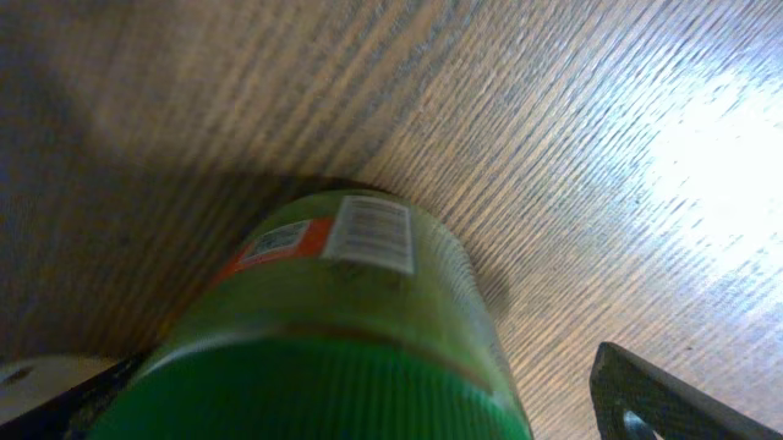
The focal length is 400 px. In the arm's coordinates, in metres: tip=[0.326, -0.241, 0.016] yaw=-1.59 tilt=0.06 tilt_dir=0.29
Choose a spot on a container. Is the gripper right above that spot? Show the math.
Container: pixel (333, 344)
Going straight down, the gripper lands at: (389, 308)
Gap right in the image ~ -0.006 m
Gap up in the image ~ 0.037 m (as if seen from straight overhead; perspective puts the point's pixel below the landing spot)
Image right, in the arm's axes = (cos(yaw), sin(yaw)) = (cos(-1.59), sin(-1.59)) = (-0.019, -1.000)
Image up, in the arm's axes = (-sin(yaw), cos(yaw)) = (1.000, -0.019)
Move = gap right * image right + gap up * image up = -0.006 * (-0.019, -1.000) + 0.037 * (1.000, -0.019) = (0.037, 0.005) m
Goal = tip + move = (0.326, -0.241) + (0.037, 0.005) = (0.363, -0.236) m
Length of the move = sqrt(0.037**2 + 0.005**2) = 0.037 m
Lined up (within 0.02 m)? 0.037 >= 0.02, so no
